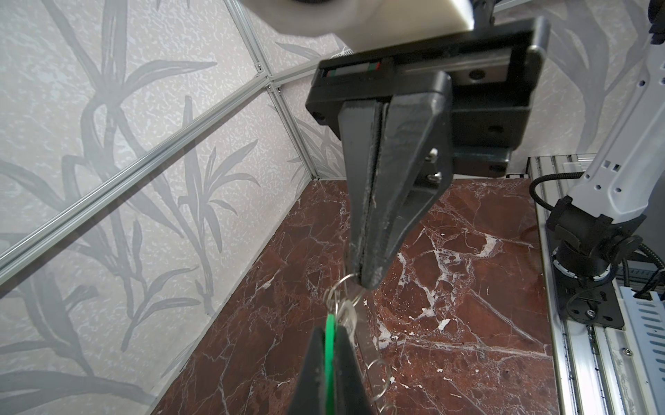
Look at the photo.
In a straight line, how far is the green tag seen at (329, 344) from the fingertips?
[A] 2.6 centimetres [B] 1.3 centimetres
[B]
